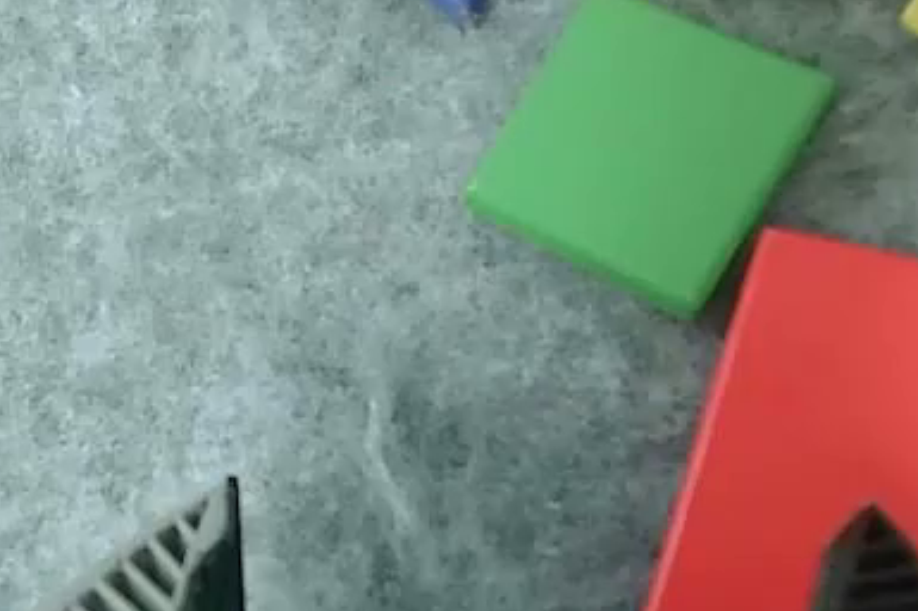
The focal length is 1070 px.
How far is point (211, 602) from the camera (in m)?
0.11
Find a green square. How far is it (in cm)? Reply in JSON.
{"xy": [647, 144], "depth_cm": 14.1}
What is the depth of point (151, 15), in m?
0.17
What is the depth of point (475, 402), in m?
0.15
